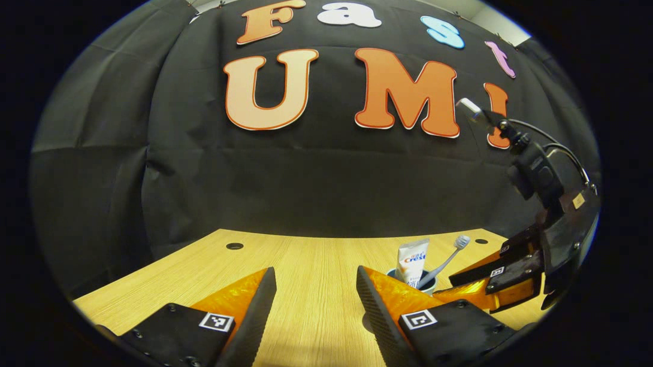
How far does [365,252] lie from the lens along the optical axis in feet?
1.823

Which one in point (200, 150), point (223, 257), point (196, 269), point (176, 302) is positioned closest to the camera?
point (176, 302)

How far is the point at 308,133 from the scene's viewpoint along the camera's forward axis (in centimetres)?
53.4

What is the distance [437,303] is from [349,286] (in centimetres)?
35.3

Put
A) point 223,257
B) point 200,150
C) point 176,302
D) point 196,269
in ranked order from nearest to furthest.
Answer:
point 176,302
point 196,269
point 223,257
point 200,150

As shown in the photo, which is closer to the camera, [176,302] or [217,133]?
[176,302]

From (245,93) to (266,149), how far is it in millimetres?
222

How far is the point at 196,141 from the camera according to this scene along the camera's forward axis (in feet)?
1.677

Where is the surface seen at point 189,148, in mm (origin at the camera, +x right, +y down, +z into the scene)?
(-444, -136, 501)

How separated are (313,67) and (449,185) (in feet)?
2.086

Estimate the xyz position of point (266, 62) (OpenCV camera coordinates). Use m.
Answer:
(-0.181, -0.438, 0.470)

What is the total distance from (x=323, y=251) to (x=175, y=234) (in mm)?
534

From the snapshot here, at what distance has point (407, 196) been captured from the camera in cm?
59.8

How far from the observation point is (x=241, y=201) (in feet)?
1.926

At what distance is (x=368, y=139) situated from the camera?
54.5 cm

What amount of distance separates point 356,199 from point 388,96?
1.239 feet

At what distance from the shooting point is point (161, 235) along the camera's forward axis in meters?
0.459

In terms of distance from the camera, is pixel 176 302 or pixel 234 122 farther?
pixel 234 122

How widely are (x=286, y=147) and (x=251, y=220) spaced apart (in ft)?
1.007

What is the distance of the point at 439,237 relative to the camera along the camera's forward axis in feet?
2.074

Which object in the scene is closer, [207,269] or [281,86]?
[207,269]

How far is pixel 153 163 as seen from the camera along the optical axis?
41.7 cm

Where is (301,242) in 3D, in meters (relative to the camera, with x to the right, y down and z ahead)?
(-0.081, 0.223, 0.603)
